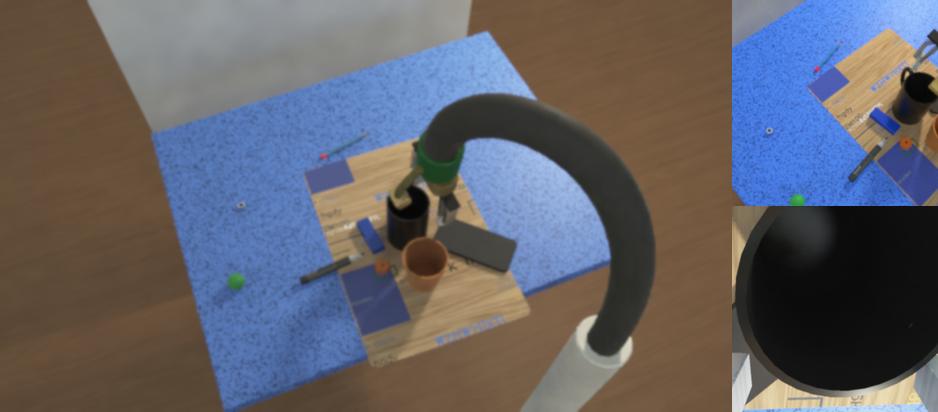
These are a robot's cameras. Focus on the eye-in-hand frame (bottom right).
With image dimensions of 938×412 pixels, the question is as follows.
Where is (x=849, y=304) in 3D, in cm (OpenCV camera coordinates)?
(0.9, -0.3, 15.3)

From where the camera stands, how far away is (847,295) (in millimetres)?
164

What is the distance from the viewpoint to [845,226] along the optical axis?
168 millimetres

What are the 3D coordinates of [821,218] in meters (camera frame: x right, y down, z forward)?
(-0.009, -0.060, 0.162)

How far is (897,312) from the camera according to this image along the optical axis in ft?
0.383

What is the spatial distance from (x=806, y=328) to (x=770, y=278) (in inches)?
2.29

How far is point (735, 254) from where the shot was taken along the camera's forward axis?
0.161 metres

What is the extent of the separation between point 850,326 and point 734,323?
8.8 centimetres

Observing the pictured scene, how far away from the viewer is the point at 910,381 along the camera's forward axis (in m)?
0.245

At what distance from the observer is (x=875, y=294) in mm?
140

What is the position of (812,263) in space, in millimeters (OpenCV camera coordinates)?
(-16, -32, 172)

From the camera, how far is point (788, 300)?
157 mm

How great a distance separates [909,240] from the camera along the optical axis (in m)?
0.108

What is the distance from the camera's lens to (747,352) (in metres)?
0.181
